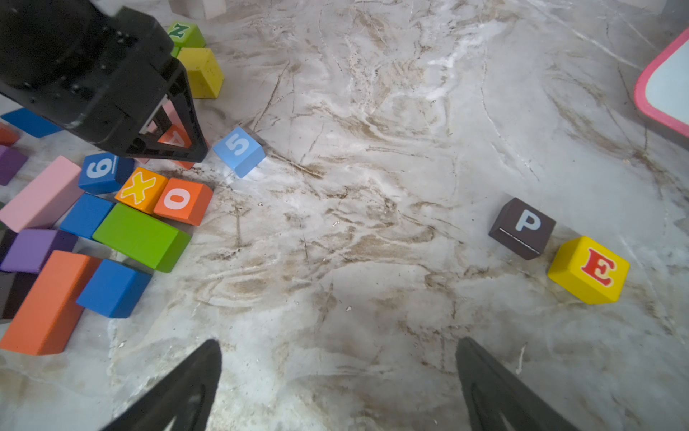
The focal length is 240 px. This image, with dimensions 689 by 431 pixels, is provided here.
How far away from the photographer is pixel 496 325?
6.24 inches

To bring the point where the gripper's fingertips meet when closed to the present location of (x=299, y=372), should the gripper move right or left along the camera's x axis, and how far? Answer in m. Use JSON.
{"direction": "left", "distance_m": 0.026}

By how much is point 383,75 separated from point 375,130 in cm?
6.7

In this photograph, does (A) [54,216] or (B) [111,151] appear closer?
(B) [111,151]

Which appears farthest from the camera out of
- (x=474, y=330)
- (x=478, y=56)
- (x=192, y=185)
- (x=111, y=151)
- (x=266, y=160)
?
(x=478, y=56)

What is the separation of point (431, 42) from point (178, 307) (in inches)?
12.95

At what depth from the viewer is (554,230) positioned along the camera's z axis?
0.181 m

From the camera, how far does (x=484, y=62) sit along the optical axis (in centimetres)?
24.8

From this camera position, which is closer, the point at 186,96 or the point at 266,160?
the point at 186,96

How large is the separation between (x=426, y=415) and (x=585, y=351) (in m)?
0.108

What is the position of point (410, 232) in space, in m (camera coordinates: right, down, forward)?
(0.054, 0.013, 0.184)

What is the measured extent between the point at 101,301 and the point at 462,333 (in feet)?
0.777

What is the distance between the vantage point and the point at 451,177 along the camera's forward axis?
20.1cm

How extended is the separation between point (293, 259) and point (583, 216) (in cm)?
22.2

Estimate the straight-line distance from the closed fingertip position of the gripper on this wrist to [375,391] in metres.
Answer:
0.076

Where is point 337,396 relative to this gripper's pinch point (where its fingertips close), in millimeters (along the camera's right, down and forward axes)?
(-2, 53, 52)

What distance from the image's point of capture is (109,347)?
0.532 feet

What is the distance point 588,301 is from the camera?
0.518 feet

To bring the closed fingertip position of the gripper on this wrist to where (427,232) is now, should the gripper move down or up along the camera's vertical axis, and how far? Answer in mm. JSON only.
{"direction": "up", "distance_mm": 37}

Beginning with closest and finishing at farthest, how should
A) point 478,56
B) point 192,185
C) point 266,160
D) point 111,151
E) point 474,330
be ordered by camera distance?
point 111,151 < point 474,330 < point 192,185 < point 266,160 < point 478,56

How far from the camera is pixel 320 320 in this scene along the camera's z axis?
16.3 cm

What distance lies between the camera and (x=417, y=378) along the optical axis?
149 millimetres

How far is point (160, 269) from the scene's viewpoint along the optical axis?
0.170m

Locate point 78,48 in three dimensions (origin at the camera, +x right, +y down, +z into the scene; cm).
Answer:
(-12.4, -7.3, 11.4)

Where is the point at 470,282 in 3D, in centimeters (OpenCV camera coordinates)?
(9.2, 4.4, 16.9)

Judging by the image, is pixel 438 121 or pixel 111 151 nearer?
pixel 111 151

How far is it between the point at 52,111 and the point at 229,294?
127 millimetres
